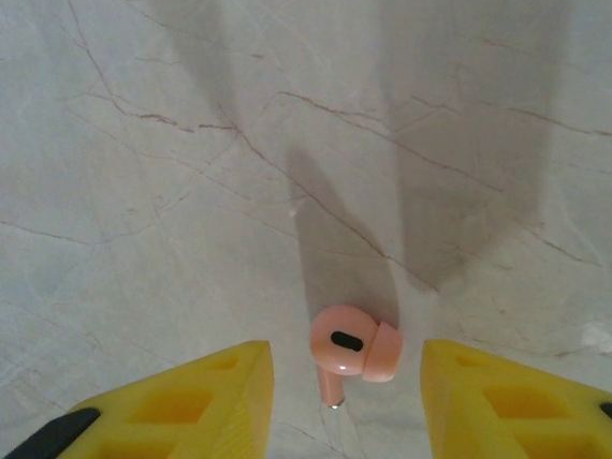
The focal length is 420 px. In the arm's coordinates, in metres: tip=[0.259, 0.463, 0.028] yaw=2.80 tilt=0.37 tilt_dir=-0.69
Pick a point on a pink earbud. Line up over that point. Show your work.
Pink earbud: at (349, 345)
Going straight down, the gripper lands at: (348, 356)
Error right in the image ≈ 0.000 m
Error up in the image ≈ 0.002 m
Image right, in the arm's axes = (cos(yaw), sin(yaw)) = (cos(2.80), sin(2.80)) = (-0.942, 0.335)
Image up, in the arm's axes = (-sin(yaw), cos(yaw)) = (-0.335, -0.942)
Move = error right * image right + error up * image up = 0.000 * (-0.942, 0.335) + 0.002 * (-0.335, -0.942) = (-0.001, -0.002) m
New position = tip + move = (0.259, 0.463) + (-0.001, -0.002) = (0.258, 0.461) m
Distance to move = sqrt((-0.001)^2 + (-0.002)^2) = 0.002 m
Lined up already (within 0.02 m)? 0.002 < 0.02, so yes
